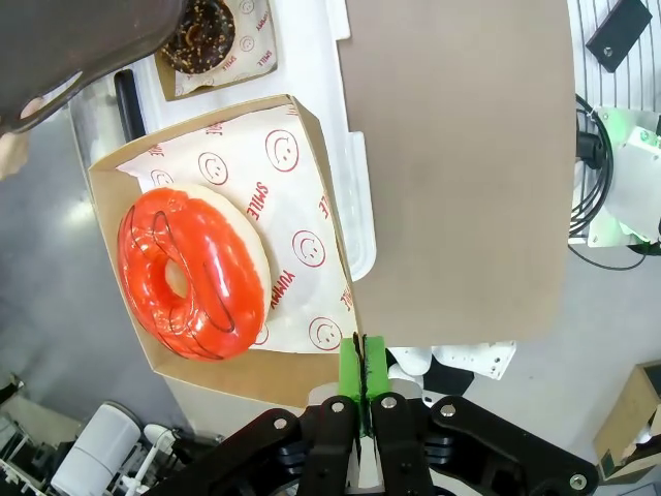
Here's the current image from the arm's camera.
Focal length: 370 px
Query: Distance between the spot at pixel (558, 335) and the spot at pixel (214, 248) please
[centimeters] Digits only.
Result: 171.8
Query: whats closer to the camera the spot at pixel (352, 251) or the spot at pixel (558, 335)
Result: spot at pixel (352, 251)
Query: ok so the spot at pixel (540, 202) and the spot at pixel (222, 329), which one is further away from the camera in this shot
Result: spot at pixel (540, 202)
